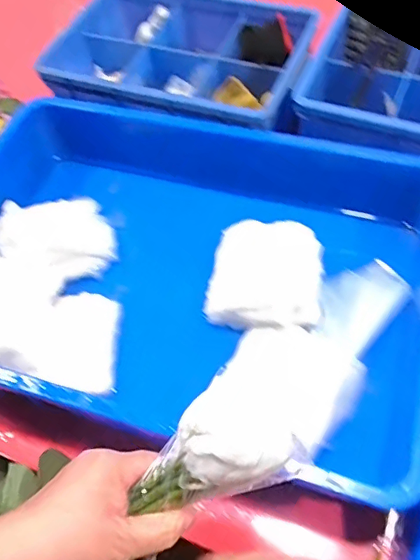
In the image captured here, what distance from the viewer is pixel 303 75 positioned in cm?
67.1

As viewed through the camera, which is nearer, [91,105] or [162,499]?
[162,499]

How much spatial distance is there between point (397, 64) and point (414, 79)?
2.77 inches

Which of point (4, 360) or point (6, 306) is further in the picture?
point (6, 306)

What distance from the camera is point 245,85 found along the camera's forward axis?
2.490 feet

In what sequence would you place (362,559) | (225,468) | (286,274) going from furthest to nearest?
(286,274) → (362,559) → (225,468)

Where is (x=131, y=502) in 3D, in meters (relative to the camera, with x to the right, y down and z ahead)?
(-0.049, 0.139, 0.315)

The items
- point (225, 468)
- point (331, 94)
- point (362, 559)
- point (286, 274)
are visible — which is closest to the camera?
point (225, 468)

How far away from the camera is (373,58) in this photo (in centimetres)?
73.4

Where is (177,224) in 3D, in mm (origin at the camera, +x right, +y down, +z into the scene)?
(-49, -83, 753)

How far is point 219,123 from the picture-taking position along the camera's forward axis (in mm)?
676

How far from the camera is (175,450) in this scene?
1.008 feet

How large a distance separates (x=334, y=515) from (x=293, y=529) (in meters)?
0.04

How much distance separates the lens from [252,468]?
28.4 cm

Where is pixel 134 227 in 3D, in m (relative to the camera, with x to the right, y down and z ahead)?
(-0.109, -0.075, 0.732)

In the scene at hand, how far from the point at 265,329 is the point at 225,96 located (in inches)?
14.84

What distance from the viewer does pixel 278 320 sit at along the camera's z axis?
1.893 ft

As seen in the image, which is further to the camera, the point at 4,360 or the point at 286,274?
the point at 286,274

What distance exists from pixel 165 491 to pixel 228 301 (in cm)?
31.8

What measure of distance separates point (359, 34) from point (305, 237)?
36.4 centimetres

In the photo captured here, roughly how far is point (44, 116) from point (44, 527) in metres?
0.59

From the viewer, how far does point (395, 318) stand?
1.945 ft

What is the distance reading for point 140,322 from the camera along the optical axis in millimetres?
638
